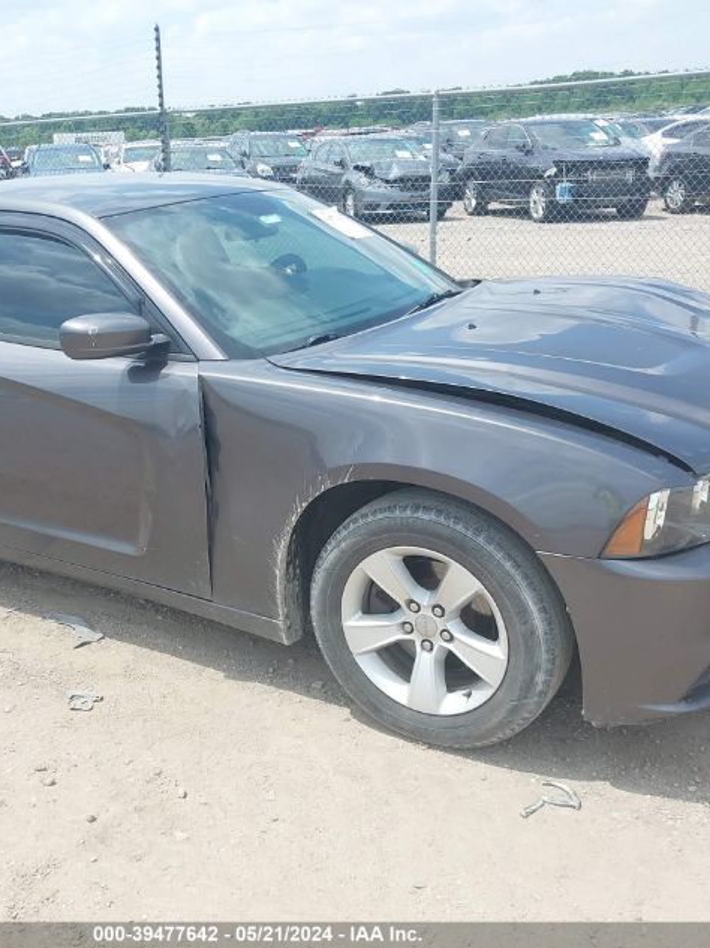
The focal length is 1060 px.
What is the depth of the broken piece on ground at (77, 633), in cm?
403.9
